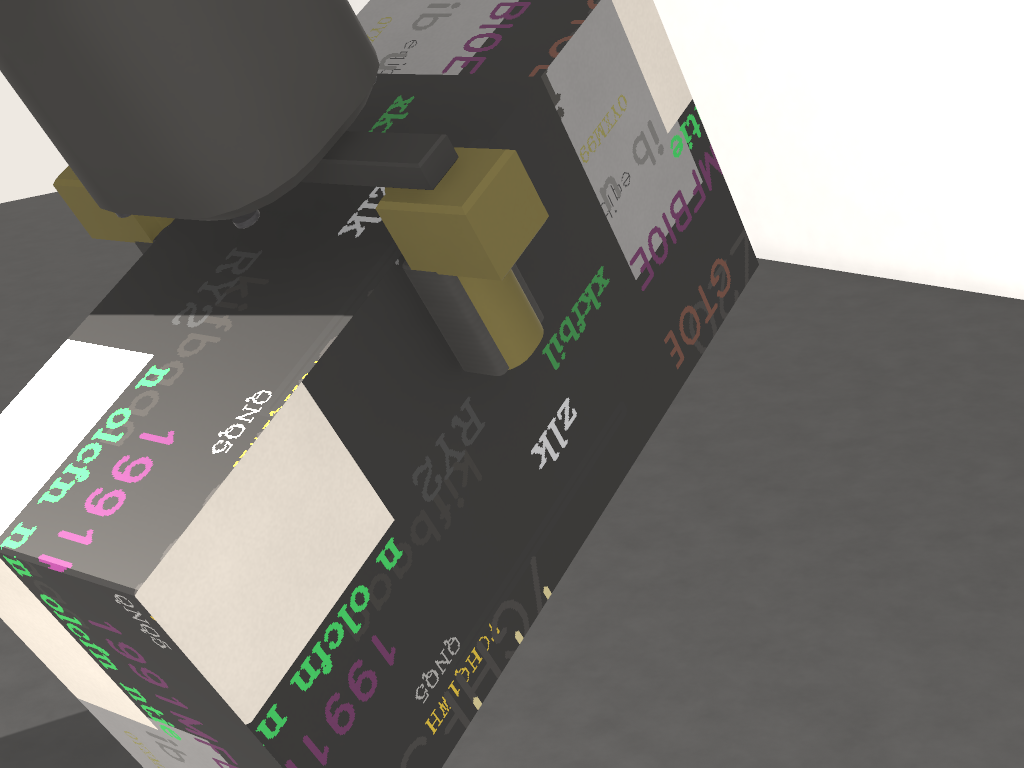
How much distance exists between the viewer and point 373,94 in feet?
1.164

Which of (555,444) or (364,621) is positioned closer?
(364,621)

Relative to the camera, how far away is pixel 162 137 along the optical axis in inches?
11.21

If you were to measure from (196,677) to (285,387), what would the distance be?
0.170 ft

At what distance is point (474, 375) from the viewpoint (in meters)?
0.329

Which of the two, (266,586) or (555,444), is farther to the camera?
(555,444)

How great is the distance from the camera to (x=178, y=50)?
0.275 m

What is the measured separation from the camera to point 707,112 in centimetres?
358.0

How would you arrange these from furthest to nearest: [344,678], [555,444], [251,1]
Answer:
[555,444] > [344,678] > [251,1]

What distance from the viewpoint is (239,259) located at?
1.080ft

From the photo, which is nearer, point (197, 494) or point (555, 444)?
point (197, 494)

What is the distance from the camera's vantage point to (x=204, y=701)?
0.296m

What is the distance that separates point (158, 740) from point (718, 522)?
2077 millimetres

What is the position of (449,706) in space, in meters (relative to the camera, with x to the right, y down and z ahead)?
(-0.012, 0.064, 0.336)

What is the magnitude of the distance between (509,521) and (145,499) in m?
0.085

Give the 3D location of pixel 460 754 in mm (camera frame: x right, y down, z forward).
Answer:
(-58, 415, 1887)

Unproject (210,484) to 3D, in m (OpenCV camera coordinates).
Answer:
(-0.051, 0.017, 0.282)

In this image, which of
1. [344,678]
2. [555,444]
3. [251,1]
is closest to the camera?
[251,1]

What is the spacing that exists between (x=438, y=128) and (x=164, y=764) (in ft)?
0.468

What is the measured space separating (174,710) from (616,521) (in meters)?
2.126

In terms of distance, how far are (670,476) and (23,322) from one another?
6.214 ft

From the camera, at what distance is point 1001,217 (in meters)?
3.106

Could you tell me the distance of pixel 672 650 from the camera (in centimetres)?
205.0
